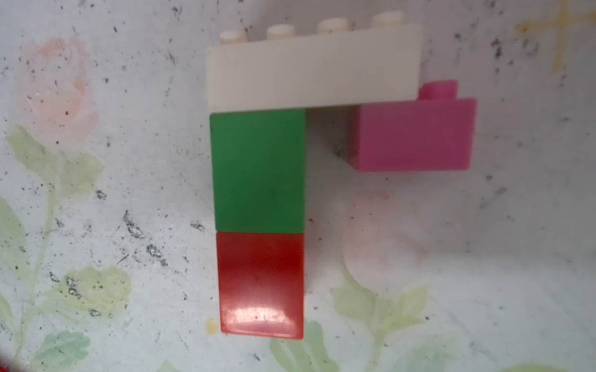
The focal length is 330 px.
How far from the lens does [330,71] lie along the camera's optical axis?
0.10 m

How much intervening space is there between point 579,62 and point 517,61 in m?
0.02

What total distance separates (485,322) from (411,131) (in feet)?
0.30

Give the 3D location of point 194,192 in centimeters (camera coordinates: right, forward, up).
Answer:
(-4.8, 14.3, -0.3)

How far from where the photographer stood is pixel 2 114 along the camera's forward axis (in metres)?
0.14

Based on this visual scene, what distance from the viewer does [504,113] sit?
136 mm

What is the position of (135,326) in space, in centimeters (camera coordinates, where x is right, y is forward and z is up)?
(-8.7, 15.5, -7.0)

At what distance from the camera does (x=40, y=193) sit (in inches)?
5.69

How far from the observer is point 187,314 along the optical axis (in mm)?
153

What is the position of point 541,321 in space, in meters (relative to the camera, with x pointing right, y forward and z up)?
(0.095, 0.148, -0.052)

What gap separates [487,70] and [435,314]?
0.297 feet

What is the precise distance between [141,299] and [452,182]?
0.490ft

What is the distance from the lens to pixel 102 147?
0.461 feet

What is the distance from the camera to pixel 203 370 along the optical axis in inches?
6.18

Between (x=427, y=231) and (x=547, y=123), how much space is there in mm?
52

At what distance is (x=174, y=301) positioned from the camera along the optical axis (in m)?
0.15

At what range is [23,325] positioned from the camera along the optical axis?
15.7cm

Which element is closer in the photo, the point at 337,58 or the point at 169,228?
the point at 337,58

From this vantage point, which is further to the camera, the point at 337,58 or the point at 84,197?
the point at 84,197

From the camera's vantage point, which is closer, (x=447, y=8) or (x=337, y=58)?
(x=337, y=58)

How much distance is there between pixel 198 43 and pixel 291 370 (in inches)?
5.75
